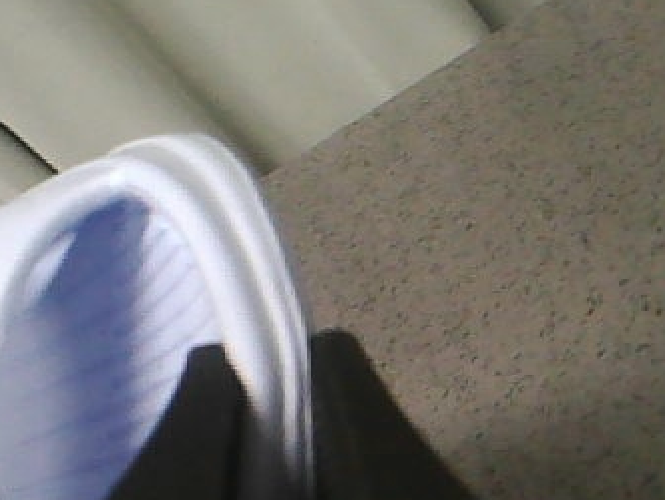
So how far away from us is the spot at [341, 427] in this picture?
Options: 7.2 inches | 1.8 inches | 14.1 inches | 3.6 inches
3.6 inches
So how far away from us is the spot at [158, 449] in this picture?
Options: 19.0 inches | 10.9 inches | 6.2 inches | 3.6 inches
3.6 inches
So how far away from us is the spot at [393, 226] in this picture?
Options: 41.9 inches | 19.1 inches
19.1 inches
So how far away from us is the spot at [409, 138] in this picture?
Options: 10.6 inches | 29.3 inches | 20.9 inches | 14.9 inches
20.9 inches
